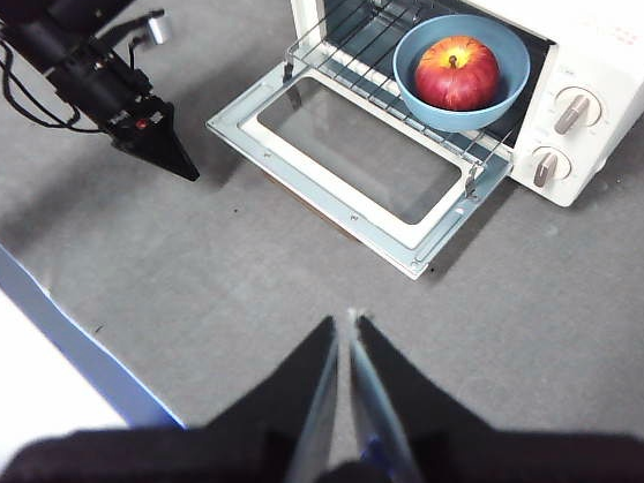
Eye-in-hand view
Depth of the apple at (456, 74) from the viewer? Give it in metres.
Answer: It's about 0.439 m away.
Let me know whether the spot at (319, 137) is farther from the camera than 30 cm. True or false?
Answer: True.
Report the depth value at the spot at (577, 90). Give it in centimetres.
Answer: Estimated at 38.9 cm.
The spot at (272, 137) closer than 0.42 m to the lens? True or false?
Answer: False.
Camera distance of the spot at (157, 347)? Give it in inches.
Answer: Close to 19.8 in.
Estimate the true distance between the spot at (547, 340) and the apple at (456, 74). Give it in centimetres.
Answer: 25.4 cm or so.
